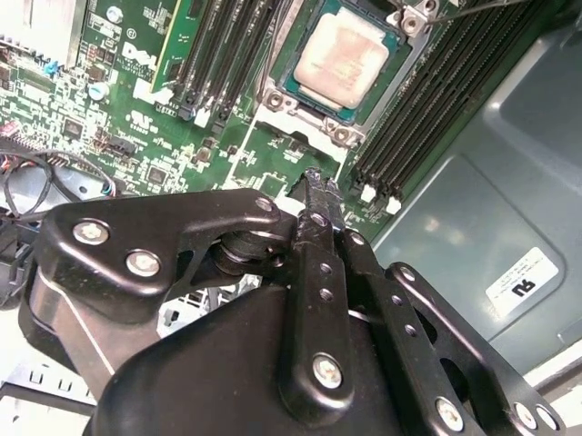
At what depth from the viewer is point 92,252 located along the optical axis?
6.5 centimetres

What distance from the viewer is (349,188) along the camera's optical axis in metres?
0.236

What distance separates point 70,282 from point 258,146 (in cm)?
18.2

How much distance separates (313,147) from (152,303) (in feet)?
0.606

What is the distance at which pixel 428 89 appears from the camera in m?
0.212

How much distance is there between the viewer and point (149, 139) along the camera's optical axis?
0.234 meters

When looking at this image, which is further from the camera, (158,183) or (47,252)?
(158,183)

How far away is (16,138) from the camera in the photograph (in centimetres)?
23.1

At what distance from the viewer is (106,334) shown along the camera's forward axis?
6.3cm

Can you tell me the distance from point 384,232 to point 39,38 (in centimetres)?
24.4

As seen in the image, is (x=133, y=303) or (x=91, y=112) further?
(x=91, y=112)

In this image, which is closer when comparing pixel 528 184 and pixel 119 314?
pixel 119 314

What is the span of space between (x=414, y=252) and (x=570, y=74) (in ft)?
0.402

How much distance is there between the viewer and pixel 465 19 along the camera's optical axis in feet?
0.634

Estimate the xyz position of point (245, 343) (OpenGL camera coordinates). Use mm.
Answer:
(-8, -24, -67)

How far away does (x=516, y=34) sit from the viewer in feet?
0.646

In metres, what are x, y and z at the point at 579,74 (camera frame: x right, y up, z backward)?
(0.139, 0.068, -0.171)
